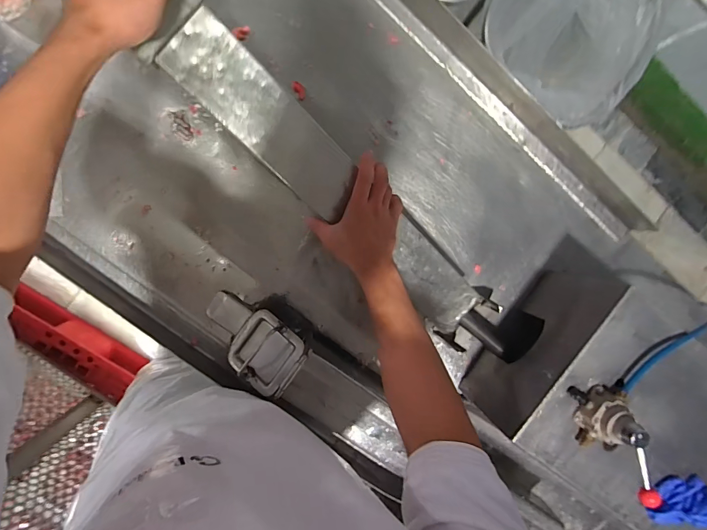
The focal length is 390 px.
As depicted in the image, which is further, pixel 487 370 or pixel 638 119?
pixel 638 119

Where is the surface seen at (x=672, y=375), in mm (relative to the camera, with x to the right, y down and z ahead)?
(495, 172, 603)

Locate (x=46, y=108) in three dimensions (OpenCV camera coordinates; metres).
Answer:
(-0.248, -0.126, 0.317)

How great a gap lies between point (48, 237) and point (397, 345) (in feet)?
1.988

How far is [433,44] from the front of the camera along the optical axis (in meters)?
0.710

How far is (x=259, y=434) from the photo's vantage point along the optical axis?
0.430m

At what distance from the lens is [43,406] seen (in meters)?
1.337

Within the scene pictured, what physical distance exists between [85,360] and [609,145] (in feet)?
7.006

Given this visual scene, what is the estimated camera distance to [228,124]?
516mm

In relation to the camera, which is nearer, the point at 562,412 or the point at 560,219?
the point at 562,412

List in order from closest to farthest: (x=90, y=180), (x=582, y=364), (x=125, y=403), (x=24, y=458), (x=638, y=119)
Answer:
(x=582, y=364) < (x=90, y=180) < (x=125, y=403) < (x=24, y=458) < (x=638, y=119)

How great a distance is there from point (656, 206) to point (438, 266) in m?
1.590

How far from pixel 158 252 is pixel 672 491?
935 mm

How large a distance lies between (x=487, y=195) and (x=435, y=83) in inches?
9.11

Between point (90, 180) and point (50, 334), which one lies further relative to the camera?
point (50, 334)

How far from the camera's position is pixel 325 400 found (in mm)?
660

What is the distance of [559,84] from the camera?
2.940 feet

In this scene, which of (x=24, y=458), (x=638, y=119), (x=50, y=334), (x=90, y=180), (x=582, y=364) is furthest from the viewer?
(x=638, y=119)

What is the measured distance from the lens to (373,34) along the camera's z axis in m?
0.676

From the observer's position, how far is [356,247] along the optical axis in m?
0.533

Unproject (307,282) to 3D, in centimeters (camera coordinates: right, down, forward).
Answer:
(-8.7, 3.4, 73.7)

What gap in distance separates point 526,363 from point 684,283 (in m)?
1.690

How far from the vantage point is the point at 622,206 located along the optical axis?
751 mm
